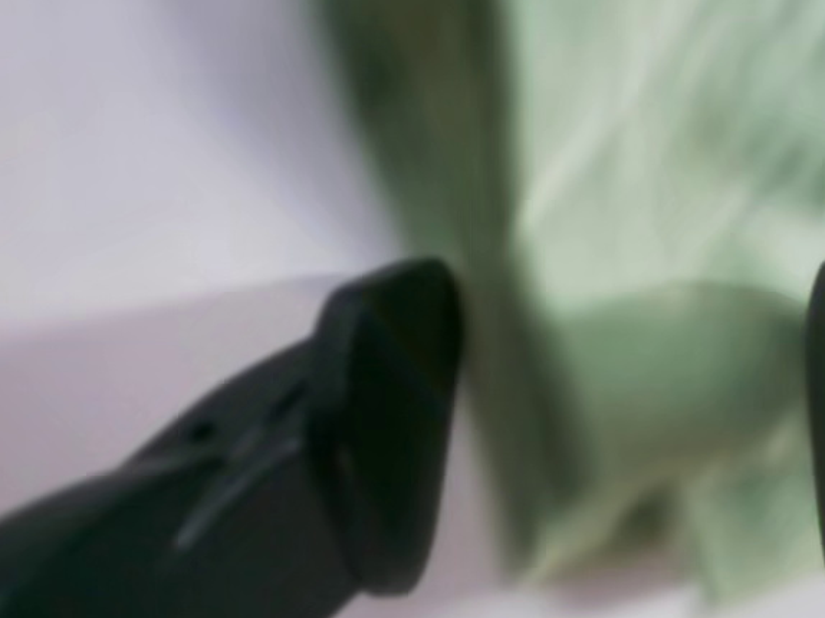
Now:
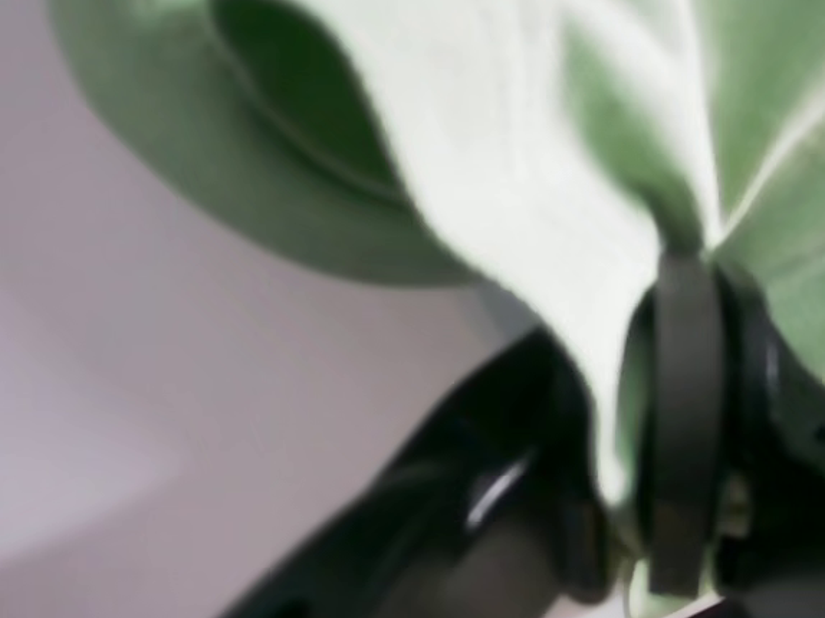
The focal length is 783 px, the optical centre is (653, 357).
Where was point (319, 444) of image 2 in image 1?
out of view
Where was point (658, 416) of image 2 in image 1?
moved
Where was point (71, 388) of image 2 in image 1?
out of view
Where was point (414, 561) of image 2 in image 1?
on the gripper
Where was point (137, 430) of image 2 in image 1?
out of view
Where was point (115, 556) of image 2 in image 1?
out of view
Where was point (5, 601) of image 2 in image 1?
out of view
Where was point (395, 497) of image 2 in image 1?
on the gripper
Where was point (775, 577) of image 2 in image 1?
on the gripper
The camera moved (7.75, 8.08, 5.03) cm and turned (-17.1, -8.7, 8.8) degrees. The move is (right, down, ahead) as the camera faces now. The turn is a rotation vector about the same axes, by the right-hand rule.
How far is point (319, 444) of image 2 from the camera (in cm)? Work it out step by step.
In image 1: out of view, so can't triangulate
Estimated depth ≈ 11.2 cm
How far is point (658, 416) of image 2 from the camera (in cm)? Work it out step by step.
In image 1: it moved, so can't triangulate
Estimated depth ≈ 9.0 cm
